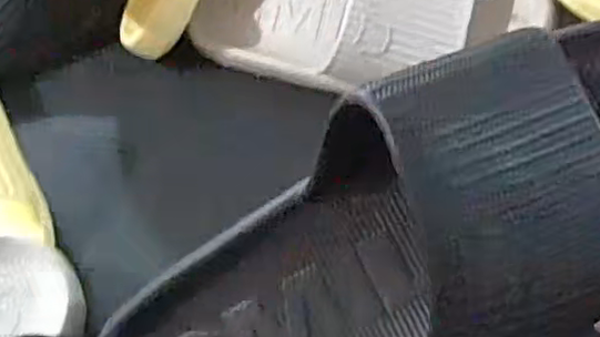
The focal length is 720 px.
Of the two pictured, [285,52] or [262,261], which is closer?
[262,261]

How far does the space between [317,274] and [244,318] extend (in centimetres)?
3.6

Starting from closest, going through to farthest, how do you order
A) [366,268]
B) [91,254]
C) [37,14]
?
[366,268] < [91,254] < [37,14]

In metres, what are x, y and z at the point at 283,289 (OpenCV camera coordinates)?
(-0.006, 0.050, 0.300)

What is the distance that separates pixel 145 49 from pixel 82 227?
14.8 centimetres

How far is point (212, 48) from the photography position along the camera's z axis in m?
0.53

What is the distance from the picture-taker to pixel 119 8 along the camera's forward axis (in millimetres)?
586

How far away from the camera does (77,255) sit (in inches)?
16.77

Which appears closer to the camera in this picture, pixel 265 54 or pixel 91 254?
pixel 91 254

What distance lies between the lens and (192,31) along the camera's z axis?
0.53 metres

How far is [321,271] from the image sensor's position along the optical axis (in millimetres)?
297

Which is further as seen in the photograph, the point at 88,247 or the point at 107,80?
the point at 107,80

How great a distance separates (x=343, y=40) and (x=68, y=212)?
0.20 meters

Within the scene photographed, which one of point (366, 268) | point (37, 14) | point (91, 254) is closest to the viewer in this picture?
point (366, 268)

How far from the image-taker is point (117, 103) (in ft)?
1.93

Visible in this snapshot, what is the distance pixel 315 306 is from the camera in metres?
0.30

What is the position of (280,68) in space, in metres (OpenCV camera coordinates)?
(-0.014, -0.072, 0.514)

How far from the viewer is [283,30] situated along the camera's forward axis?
1.712 feet

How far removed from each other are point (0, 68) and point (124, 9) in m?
0.10

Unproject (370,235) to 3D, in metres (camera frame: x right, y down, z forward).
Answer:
(0.029, 0.027, 0.291)

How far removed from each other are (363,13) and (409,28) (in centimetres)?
3.1

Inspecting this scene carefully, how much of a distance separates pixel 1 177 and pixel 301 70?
20.2 centimetres

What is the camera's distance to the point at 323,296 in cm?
29.8
